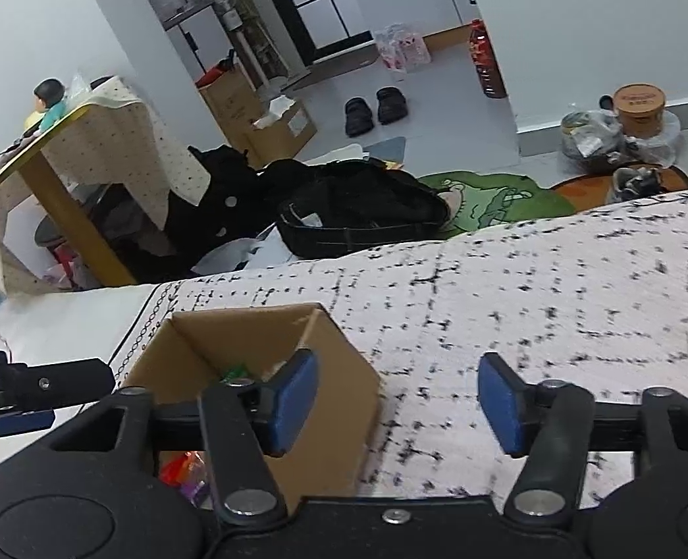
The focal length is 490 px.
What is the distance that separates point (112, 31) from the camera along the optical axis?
141.2cm

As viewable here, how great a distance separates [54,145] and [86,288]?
17.32 inches

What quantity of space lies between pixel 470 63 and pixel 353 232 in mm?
1321

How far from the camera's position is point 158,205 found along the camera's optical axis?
1.331 m

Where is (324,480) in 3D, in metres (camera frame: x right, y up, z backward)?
(-0.013, -0.114, -0.262)

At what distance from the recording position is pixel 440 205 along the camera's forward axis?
1168 mm

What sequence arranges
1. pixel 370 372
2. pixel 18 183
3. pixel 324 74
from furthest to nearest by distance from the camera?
pixel 324 74 > pixel 18 183 > pixel 370 372

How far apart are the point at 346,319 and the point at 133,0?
5.498 ft

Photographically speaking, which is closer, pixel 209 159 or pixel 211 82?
pixel 209 159

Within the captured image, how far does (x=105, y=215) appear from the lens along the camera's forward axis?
1.530 m

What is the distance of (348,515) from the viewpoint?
0.057 m

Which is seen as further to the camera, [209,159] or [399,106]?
[399,106]

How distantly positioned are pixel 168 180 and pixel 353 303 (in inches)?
32.49

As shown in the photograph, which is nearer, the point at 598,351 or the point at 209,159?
the point at 598,351

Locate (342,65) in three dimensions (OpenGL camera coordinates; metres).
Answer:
(-0.032, 1.296, -2.802)

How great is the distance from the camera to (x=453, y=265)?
393 mm

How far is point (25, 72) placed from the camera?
4.664 feet

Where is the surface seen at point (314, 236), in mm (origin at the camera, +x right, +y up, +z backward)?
(-65, 95, -1079)

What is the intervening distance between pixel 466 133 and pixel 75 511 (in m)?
1.631

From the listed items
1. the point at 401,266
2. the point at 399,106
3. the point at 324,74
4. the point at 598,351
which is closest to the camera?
the point at 598,351

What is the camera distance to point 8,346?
790mm

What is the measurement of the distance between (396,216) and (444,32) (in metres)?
1.588

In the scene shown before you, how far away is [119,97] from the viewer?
859mm
